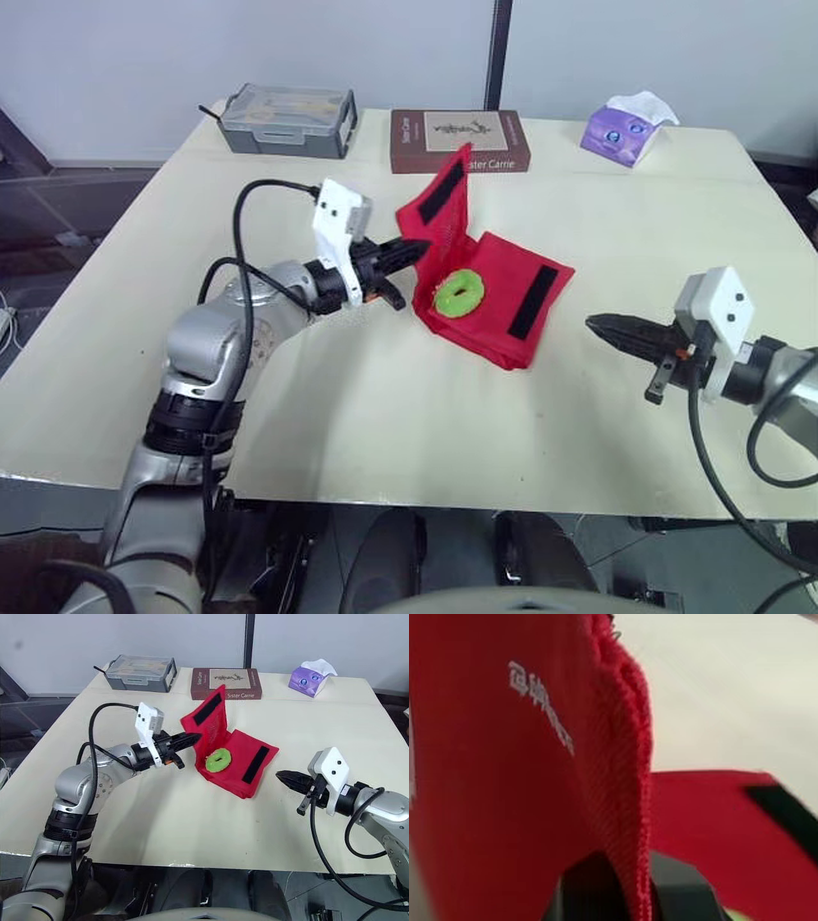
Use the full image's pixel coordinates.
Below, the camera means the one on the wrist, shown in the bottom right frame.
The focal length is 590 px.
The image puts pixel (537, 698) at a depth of 0.099 metres.
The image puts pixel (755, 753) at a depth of 0.393 metres.
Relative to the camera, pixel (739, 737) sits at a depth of 0.406 metres.
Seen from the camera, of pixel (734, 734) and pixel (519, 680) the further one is pixel (734, 734).
